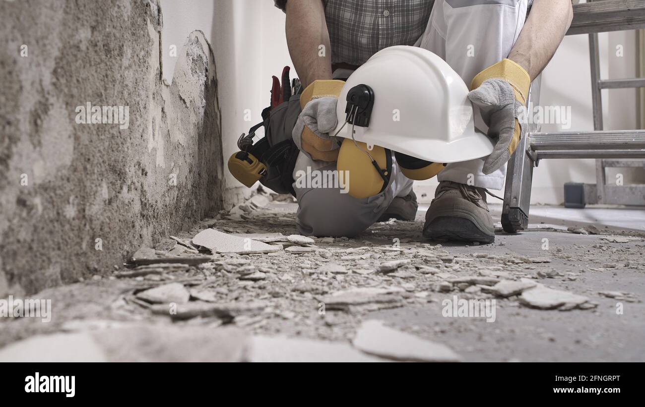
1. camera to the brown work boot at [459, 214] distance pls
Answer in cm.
112.2 centimeters
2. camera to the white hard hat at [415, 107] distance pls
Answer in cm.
99.5 centimeters
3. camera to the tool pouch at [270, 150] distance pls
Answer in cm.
128.2 centimeters
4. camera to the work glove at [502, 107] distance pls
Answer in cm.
104.8 centimeters
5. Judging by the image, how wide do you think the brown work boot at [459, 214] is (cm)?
11.3 centimeters
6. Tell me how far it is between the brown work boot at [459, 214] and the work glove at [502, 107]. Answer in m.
0.197 meters
